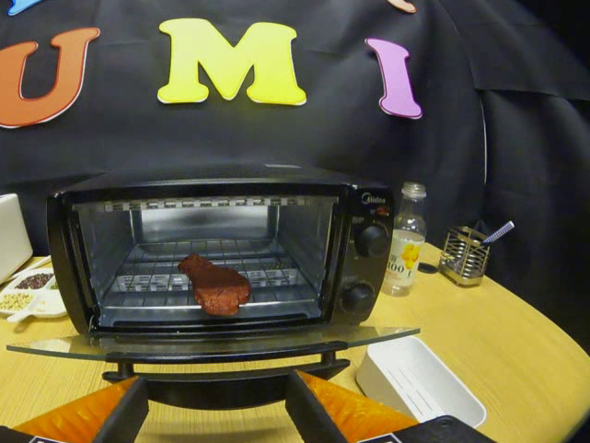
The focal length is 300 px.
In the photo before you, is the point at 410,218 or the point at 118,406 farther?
the point at 410,218

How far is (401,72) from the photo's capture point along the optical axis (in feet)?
2.382

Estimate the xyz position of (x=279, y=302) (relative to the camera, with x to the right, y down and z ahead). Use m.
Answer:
(-0.015, 0.102, 0.316)

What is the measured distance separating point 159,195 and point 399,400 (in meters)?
0.288

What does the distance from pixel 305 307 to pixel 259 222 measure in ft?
0.783

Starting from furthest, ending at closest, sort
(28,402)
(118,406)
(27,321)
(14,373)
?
(27,321)
(14,373)
(28,402)
(118,406)

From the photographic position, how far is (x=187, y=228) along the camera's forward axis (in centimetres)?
48.4

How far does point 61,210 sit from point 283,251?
325 millimetres

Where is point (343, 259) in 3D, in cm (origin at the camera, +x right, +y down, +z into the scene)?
(5.1, 4.2, 29.5)

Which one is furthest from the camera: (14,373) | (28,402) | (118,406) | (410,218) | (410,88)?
(410,88)

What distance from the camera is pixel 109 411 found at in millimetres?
77

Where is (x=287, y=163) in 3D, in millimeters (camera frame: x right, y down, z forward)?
(-12, -152, 670)

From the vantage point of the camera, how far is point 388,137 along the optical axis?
2.461ft

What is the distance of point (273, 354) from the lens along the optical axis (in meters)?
0.141

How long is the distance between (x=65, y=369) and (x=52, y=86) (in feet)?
2.163

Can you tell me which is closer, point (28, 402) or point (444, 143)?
point (28, 402)

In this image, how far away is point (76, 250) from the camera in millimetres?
220

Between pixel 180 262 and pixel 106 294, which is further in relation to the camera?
pixel 180 262

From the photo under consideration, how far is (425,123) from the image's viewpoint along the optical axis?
786mm

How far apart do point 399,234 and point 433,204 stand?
0.512 metres

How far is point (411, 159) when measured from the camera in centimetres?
79.2

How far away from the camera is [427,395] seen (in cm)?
23.7

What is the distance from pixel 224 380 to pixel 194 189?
17.9 cm
